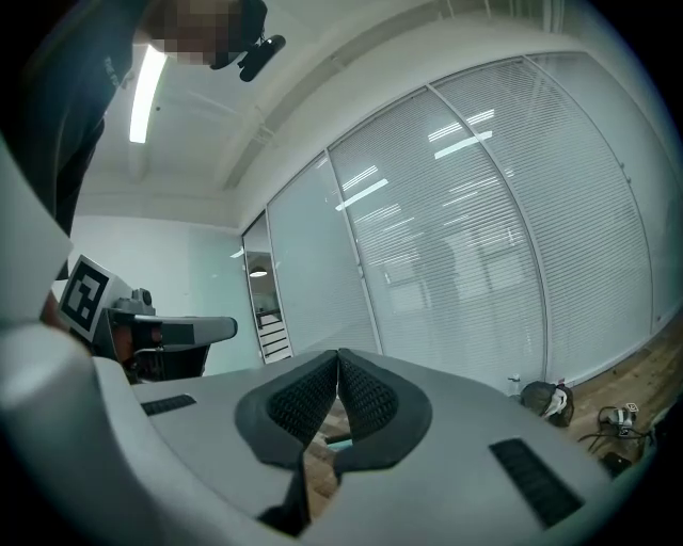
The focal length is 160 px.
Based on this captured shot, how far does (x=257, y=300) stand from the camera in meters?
2.475

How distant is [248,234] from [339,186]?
1947 millimetres

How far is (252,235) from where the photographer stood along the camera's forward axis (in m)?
2.410

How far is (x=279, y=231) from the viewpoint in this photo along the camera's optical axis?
1801 millimetres

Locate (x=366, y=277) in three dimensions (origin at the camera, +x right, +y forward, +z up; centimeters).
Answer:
(18.9, 118.7, -5.7)

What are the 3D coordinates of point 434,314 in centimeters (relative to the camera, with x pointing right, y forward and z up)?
(59.0, 91.5, -27.7)

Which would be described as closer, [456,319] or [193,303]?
[456,319]

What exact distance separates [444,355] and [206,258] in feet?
9.834

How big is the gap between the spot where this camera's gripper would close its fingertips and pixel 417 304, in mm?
1021

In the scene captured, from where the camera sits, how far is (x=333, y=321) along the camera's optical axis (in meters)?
1.373

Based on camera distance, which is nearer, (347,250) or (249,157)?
(347,250)

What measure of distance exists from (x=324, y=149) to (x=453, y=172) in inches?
46.81

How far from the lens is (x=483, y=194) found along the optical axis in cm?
71.3

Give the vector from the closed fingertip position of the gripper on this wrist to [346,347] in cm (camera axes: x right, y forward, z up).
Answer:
(5.2, 119.5, -60.7)

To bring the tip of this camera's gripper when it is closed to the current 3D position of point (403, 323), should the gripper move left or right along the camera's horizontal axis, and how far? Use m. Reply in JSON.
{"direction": "right", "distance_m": 0.436}

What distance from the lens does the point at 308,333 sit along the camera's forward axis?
1558mm

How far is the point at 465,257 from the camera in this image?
0.805m

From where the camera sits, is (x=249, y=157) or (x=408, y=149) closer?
(x=408, y=149)

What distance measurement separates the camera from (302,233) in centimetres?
156.9

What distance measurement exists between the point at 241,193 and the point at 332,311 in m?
2.737

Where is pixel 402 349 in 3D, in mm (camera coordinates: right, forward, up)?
(435, 1031, -559)

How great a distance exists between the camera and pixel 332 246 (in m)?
1.359

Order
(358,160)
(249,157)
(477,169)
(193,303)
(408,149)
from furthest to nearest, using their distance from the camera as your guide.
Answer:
(249,157) > (193,303) > (358,160) > (408,149) > (477,169)

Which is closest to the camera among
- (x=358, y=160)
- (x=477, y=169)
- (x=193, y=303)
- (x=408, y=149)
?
(x=477, y=169)

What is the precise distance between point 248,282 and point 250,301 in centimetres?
31.7

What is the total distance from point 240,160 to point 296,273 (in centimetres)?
236.9

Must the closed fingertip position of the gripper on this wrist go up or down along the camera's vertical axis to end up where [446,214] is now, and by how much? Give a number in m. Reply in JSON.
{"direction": "up", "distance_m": 0.391}
